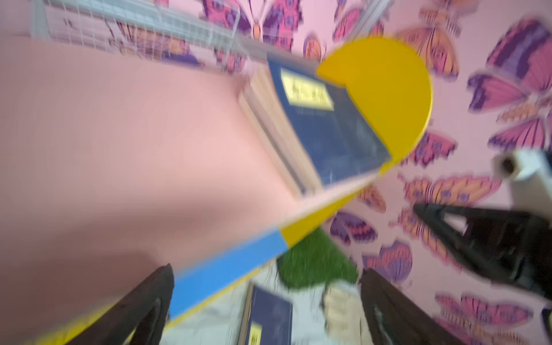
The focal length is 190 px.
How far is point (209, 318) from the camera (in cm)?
42.9
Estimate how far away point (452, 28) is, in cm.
45.7
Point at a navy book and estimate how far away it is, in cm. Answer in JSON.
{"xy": [346, 150], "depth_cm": 20.7}
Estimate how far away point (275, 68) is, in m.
0.190
